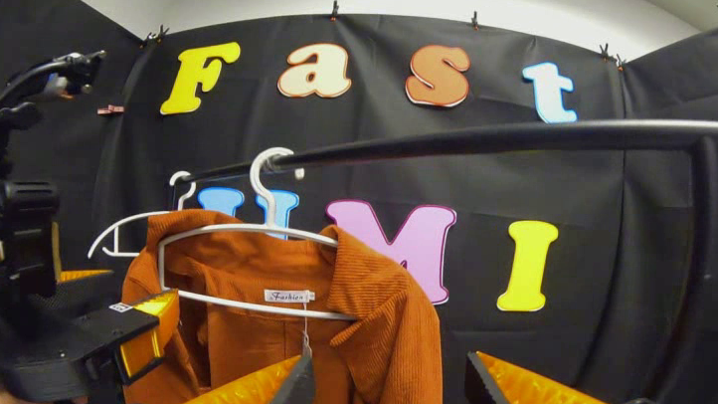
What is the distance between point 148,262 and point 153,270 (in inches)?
0.43

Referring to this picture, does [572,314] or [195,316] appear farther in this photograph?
[572,314]

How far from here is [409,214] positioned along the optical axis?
878 millimetres

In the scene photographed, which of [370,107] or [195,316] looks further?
[370,107]

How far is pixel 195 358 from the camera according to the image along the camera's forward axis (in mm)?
330

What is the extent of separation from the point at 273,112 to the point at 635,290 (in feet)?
4.53

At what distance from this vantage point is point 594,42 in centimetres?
107.0

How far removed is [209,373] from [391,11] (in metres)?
1.45

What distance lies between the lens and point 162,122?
37.02 inches

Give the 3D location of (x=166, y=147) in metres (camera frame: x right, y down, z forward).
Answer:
(-0.657, -0.213, 0.929)

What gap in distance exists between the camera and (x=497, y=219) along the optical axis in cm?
85.7

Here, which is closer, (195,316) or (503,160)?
(195,316)

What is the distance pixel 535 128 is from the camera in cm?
16.1

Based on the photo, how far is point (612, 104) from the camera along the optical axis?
880 mm

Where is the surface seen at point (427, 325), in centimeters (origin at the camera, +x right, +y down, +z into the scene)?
(7.3, 15.4, 31.9)

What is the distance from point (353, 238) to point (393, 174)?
58.0 centimetres

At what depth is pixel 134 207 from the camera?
2.940ft

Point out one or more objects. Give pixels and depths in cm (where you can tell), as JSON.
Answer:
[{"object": "black rail", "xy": [526, 137], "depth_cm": 16.5}, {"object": "orange corduroy jacket", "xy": [346, 364], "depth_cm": 33.9}, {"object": "white hanger", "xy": [270, 208]}]
